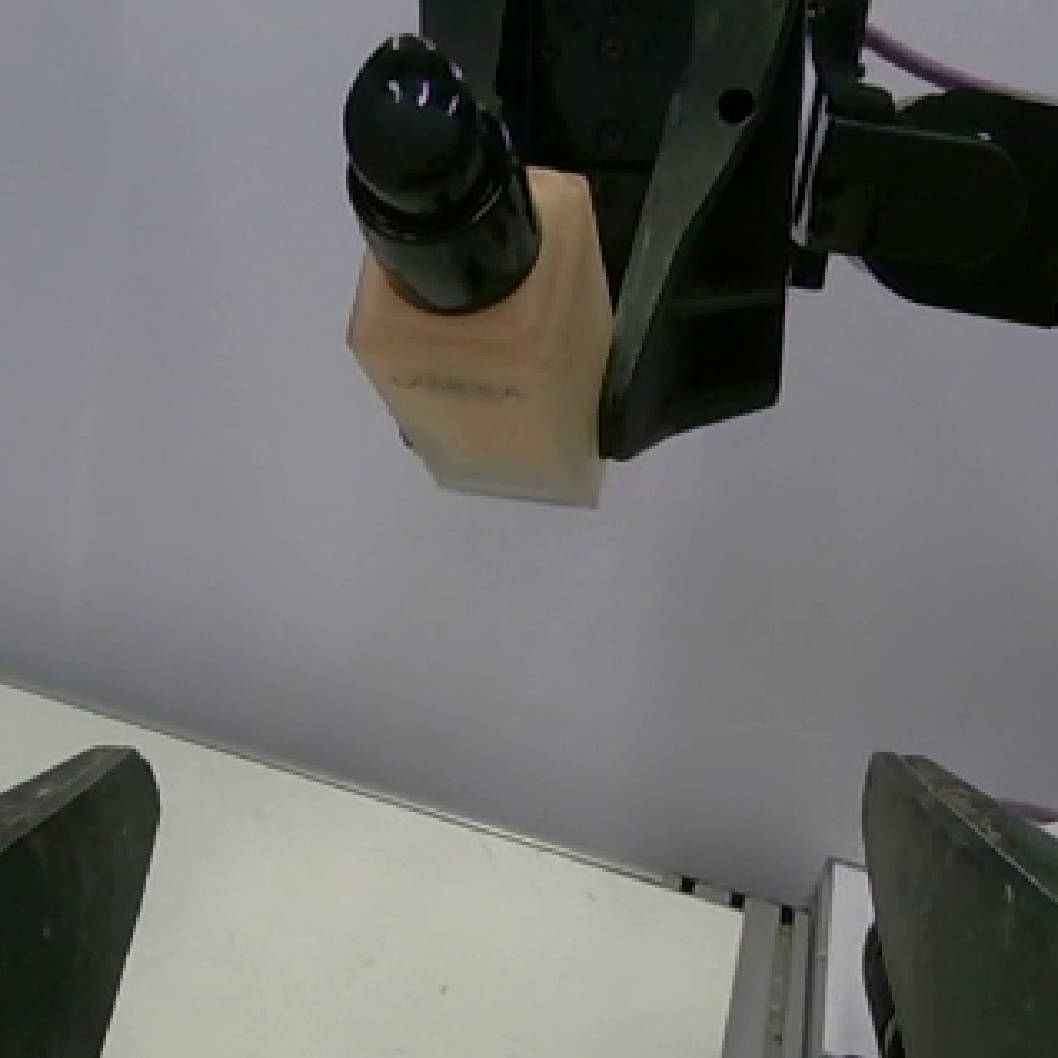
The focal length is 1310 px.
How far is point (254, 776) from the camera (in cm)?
74.3
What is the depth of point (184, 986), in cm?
56.3
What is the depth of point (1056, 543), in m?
0.695
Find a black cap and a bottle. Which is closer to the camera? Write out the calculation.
Black cap: at (444, 204), depth ≈ 16.3 cm
Bottle: at (480, 321), depth ≈ 18.3 cm
Depths: 16.3 < 18.3
Closer: black cap
